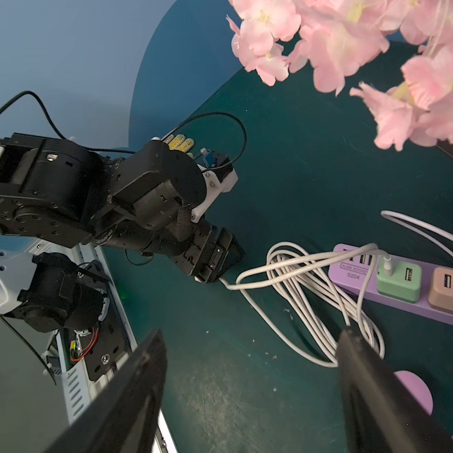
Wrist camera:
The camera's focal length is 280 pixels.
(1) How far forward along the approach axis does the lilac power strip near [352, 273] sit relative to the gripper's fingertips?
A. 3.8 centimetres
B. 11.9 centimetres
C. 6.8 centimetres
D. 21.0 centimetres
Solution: D. 21.0 centimetres
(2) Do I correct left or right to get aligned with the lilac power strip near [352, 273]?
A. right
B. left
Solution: A. right
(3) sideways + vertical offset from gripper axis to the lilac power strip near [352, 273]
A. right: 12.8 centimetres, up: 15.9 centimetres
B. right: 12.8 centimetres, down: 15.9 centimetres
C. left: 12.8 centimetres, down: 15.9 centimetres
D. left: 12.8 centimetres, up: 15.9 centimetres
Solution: B. right: 12.8 centimetres, down: 15.9 centimetres
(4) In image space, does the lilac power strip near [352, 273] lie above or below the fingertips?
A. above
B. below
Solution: A. above
